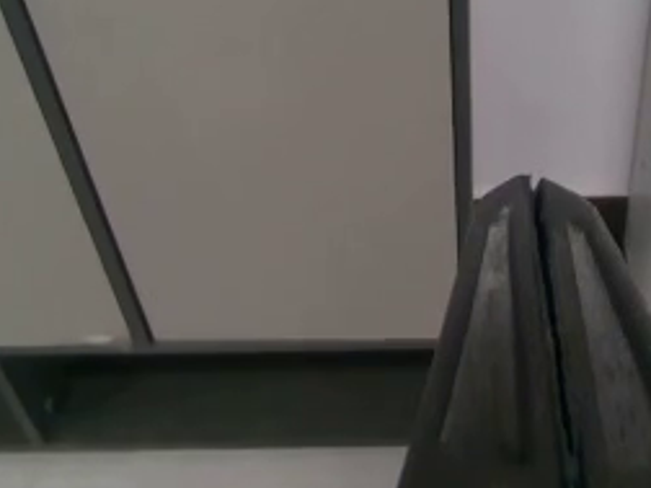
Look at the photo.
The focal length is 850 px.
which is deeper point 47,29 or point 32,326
point 32,326

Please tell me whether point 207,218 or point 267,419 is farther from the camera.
point 267,419

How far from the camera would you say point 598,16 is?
26.0 in

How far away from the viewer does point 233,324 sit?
23.2 in

